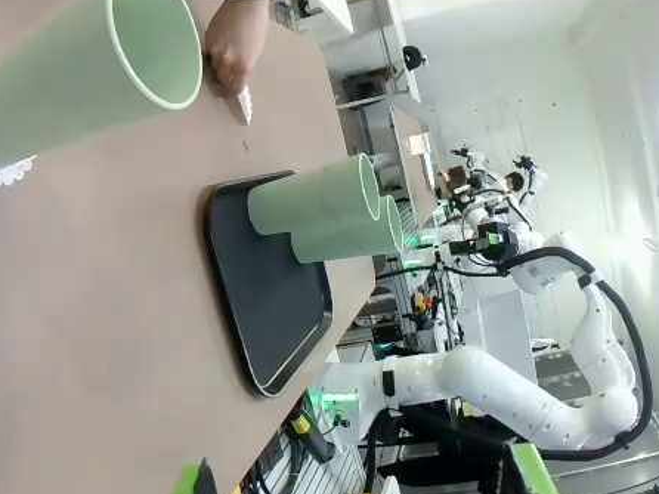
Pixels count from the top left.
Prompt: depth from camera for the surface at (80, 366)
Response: ~355 mm

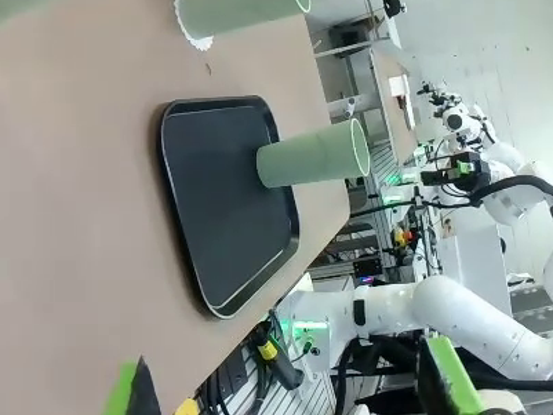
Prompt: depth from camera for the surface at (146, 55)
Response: ~528 mm

